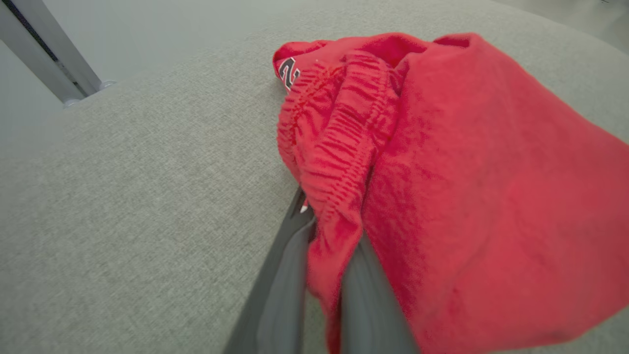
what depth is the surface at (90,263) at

0.117 metres

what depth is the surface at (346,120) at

0.085 metres

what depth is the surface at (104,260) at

0.118 metres

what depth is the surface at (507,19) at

0.309 metres

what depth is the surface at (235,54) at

0.249 metres

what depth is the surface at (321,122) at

0.091 metres

